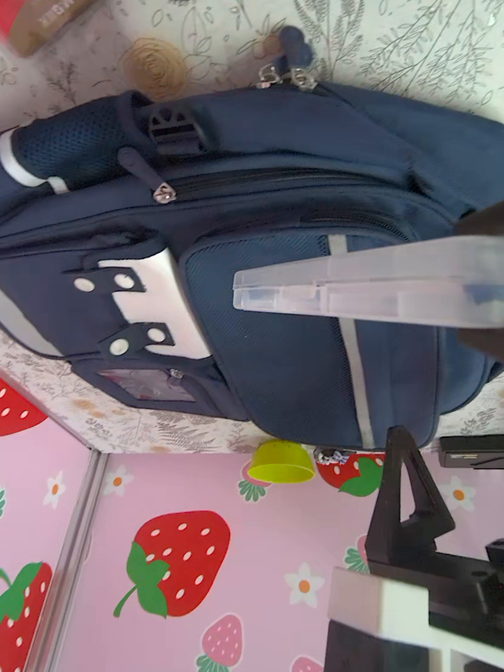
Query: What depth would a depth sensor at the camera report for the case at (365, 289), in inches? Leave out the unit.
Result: 3.9
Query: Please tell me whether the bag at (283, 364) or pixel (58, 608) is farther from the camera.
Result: pixel (58, 608)
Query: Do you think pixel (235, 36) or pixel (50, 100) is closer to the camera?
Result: pixel (235, 36)
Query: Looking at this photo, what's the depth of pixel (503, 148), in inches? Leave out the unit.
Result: 9.6
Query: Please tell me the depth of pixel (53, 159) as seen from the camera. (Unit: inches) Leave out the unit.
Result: 9.1
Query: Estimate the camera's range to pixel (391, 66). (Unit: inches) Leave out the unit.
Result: 9.3
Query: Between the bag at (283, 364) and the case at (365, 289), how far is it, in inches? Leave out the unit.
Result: 8.9
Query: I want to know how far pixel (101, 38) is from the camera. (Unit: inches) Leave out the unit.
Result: 9.0
